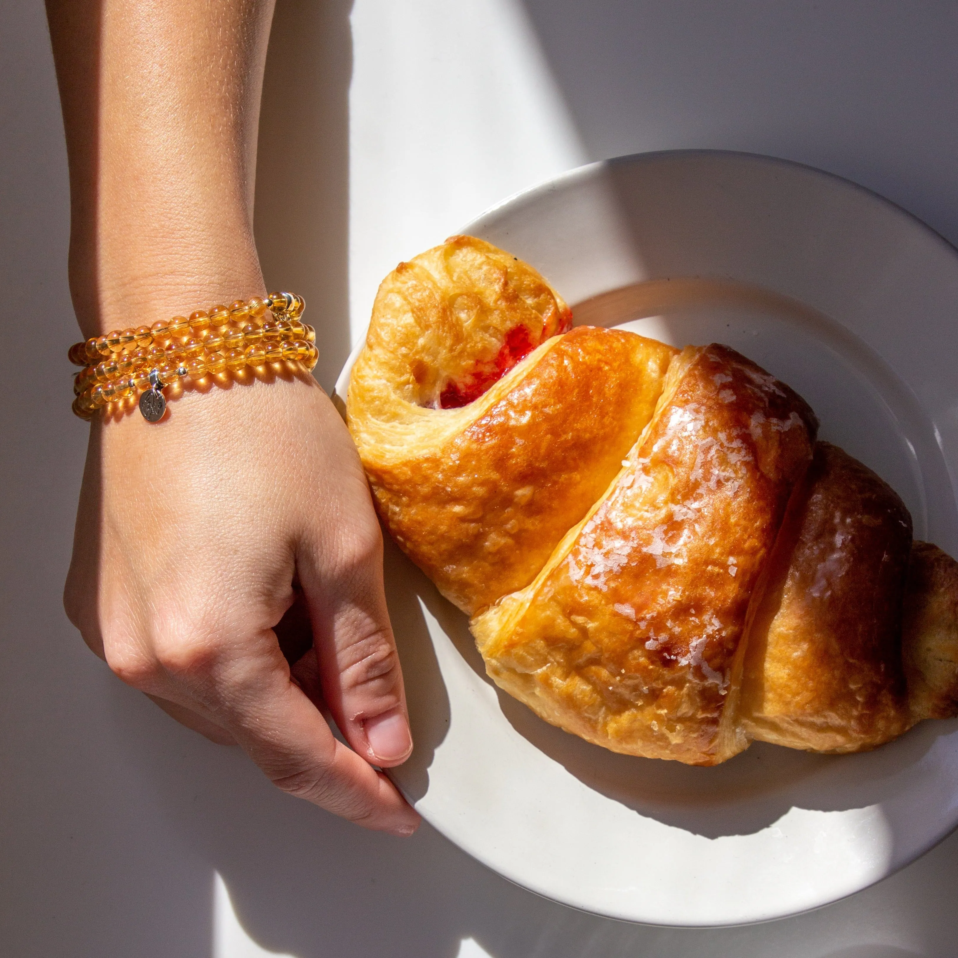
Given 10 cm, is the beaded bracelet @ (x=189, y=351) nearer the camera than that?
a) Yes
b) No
b) No
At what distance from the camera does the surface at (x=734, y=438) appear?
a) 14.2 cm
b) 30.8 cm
b) 30.8 cm
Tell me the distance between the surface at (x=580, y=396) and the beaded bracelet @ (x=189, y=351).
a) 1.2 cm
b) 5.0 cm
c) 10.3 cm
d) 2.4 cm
c) 10.3 cm
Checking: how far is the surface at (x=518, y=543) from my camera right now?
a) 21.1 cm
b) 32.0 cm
b) 32.0 cm
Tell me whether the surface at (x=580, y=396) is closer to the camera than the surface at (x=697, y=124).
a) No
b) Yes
b) Yes
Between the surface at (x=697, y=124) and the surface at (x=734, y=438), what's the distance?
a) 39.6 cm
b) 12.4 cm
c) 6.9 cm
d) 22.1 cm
b) 12.4 cm
